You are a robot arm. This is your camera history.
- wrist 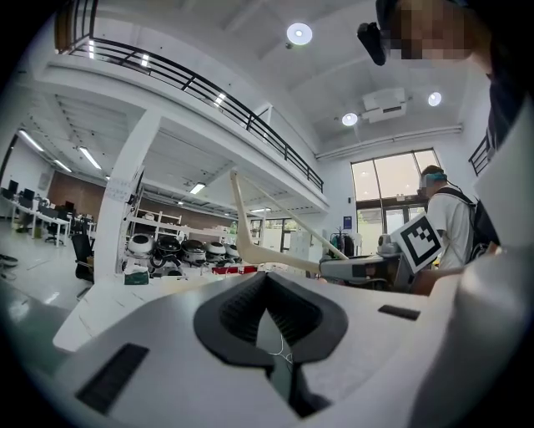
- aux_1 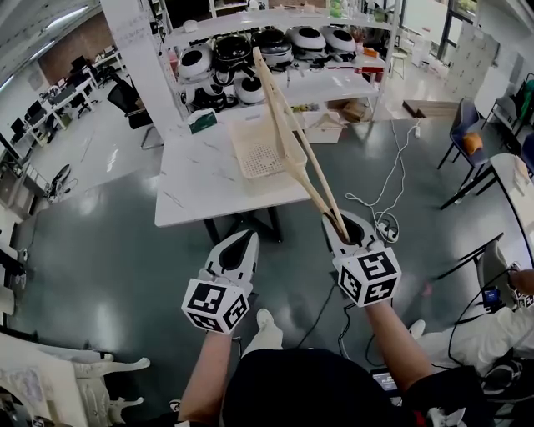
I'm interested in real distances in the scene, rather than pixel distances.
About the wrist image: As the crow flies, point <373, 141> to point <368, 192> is 1.9 metres.
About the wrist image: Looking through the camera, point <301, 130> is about 3.9 metres away.
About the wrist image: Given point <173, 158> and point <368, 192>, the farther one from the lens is point <368, 192>.
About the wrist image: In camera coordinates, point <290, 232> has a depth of 5.6 metres.
